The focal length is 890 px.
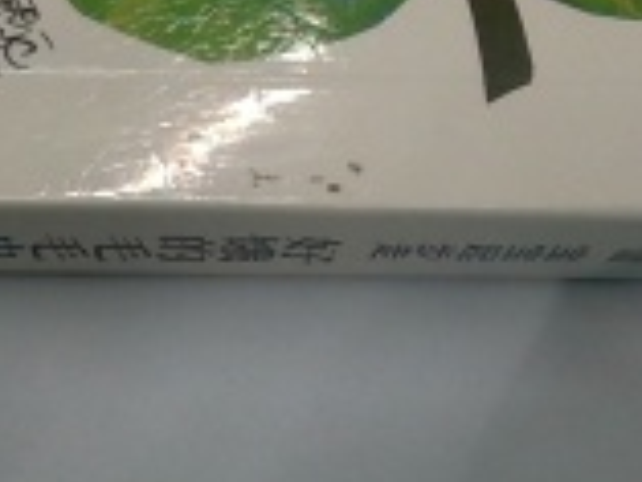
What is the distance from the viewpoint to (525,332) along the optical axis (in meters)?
0.10

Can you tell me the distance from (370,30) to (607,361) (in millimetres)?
45

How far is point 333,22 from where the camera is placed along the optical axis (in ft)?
0.29

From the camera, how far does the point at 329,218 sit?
0.08 meters

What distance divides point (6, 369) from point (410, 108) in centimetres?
5.0

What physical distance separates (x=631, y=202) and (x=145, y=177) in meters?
0.04

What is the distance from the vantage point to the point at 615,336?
0.10 metres

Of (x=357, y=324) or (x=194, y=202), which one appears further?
(x=357, y=324)

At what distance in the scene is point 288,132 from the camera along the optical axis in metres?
0.08

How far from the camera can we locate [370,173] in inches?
3.24

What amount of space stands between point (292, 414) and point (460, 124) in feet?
0.11

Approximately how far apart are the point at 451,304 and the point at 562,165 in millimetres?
23

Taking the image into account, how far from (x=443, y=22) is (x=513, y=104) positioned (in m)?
0.01

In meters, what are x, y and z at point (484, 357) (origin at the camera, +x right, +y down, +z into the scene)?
(0.018, 0.013, 0.100)

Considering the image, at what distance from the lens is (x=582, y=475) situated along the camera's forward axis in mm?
96

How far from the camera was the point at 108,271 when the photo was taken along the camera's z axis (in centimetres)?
9.6

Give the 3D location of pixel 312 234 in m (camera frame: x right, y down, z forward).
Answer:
(-0.001, -0.001, 0.084)

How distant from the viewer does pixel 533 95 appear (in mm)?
88

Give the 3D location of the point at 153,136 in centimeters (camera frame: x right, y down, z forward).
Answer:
(-1.5, -1.0, 8.0)
